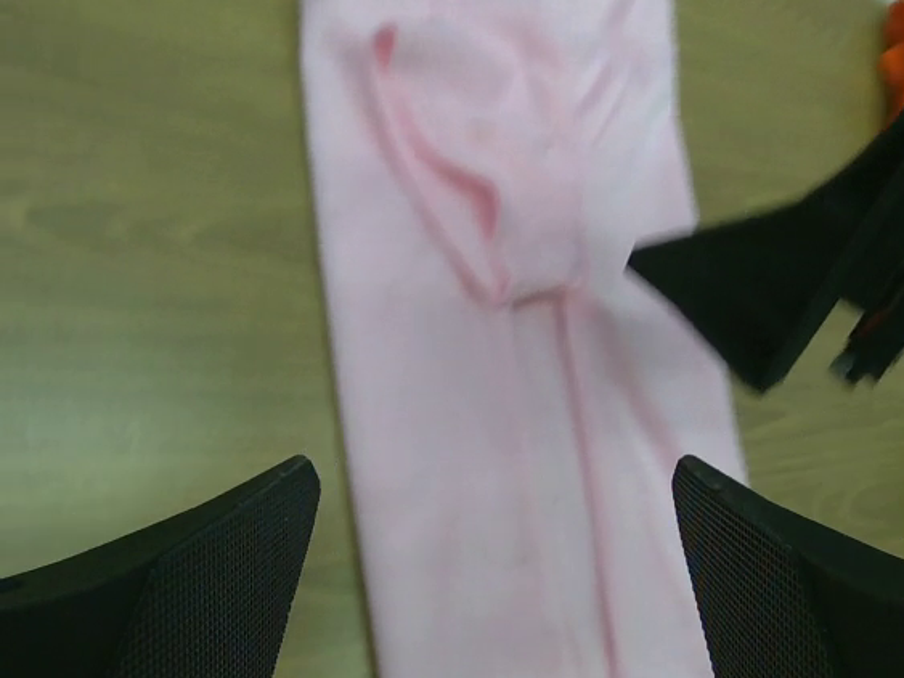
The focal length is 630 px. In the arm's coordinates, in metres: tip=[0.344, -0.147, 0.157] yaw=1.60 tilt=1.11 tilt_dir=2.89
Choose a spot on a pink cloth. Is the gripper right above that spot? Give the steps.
Pink cloth: pixel (525, 394)
Going straight down, the gripper lands at: (342, 486)
Offset right in the picture ≈ 0.093 m
Offset up in the picture ≈ 0.048 m
Picture right, in the arm's axes = (cos(yaw), sin(yaw)) = (cos(1.60), sin(1.60)) = (-0.029, 1.000)
Picture up, in the arm's axes = (-sin(yaw), cos(yaw)) = (-1.000, -0.029)
Move = offset right · picture right + offset up · picture up = 0.093 · (-0.029, 1.000) + 0.048 · (-1.000, -0.029) = (-0.051, 0.092) m
New position = tip + move = (0.344, -0.147) + (-0.051, 0.092) = (0.293, -0.055) m
Length of the move = √((-0.051)² + 0.092²) = 0.105 m
Lined up (within 0.02 m)? 0.105 ≥ 0.02, so no
